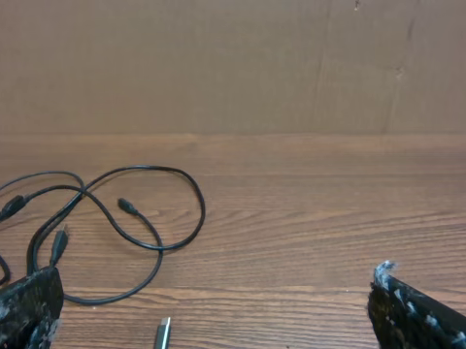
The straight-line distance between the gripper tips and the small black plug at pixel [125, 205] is 0.330 metres.
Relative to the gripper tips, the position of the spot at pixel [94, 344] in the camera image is lower.
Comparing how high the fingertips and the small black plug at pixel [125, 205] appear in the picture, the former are lower.
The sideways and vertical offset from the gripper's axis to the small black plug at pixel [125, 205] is 0.121 metres to the left and 0.139 metres down.
